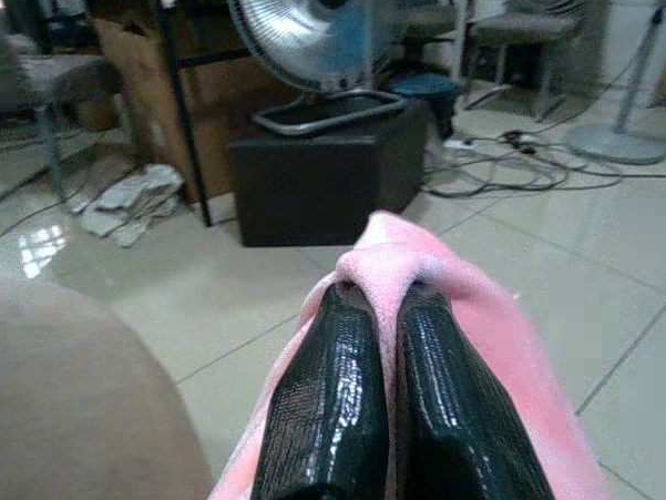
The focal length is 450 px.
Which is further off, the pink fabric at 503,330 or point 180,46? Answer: Looks like point 180,46.
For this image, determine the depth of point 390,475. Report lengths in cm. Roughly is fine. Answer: Roughly 7 cm from the viewpoint.
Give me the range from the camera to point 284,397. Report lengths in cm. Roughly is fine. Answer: Maybe 6 cm.
